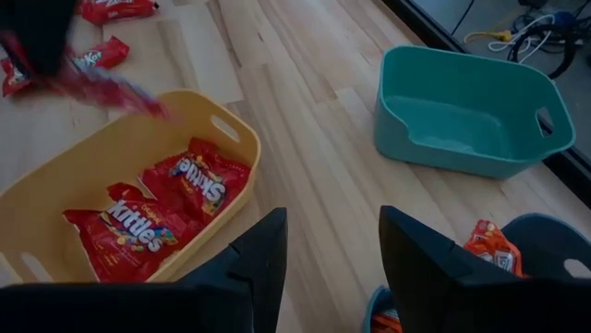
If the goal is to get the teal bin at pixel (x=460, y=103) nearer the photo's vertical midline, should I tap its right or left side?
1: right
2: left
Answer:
1
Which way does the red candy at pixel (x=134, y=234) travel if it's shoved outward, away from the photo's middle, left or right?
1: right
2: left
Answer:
2
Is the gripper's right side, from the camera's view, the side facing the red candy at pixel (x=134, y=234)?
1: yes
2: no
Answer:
2
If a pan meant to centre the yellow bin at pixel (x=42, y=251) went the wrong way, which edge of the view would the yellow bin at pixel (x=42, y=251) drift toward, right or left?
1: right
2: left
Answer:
2
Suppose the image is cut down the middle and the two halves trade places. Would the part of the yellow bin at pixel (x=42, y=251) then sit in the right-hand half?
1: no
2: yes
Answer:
2
